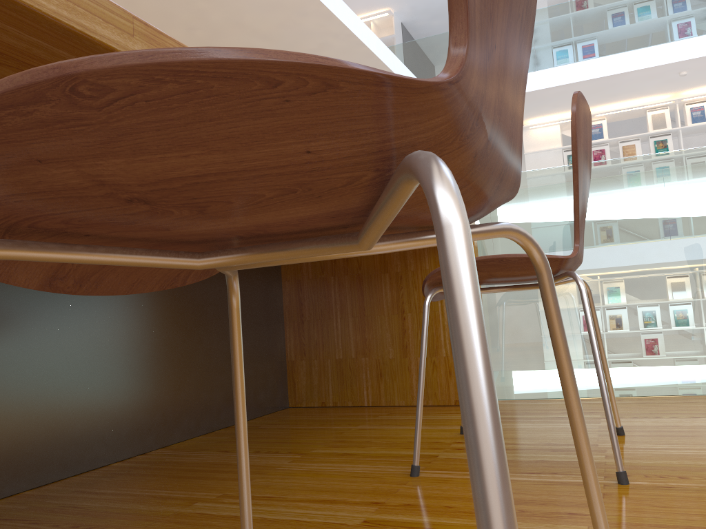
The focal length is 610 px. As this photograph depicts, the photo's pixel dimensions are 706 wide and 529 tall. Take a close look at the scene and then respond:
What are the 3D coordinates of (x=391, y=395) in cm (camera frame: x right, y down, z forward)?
(13, 45, 208)

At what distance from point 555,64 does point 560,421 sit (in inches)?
244

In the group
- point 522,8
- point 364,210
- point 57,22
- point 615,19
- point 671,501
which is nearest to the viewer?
point 364,210

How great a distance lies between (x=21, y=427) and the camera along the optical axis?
48.7 inches

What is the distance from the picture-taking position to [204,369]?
180 centimetres

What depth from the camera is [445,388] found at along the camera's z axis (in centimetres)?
201

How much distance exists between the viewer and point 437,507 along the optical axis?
95 centimetres

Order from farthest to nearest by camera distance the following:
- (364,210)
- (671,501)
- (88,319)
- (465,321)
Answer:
(88,319) → (671,501) → (364,210) → (465,321)

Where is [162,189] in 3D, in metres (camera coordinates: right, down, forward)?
(-0.09, -0.03, 0.28)

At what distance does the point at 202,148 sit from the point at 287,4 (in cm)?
530

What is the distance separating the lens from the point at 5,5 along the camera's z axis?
48cm

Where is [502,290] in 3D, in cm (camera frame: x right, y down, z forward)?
(31, 5, 129)

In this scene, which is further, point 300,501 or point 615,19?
point 615,19

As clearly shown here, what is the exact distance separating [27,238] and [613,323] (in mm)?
1904

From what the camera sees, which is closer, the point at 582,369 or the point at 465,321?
the point at 465,321

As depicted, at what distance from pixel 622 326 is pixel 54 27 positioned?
6.10 ft

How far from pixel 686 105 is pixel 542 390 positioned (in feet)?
22.4

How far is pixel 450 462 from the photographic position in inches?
48.6

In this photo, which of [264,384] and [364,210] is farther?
[264,384]

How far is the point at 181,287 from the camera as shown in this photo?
68.6 inches

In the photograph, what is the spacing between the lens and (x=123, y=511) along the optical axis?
41.1 inches

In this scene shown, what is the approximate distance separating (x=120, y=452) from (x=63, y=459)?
166 mm

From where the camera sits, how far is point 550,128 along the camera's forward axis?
796 cm
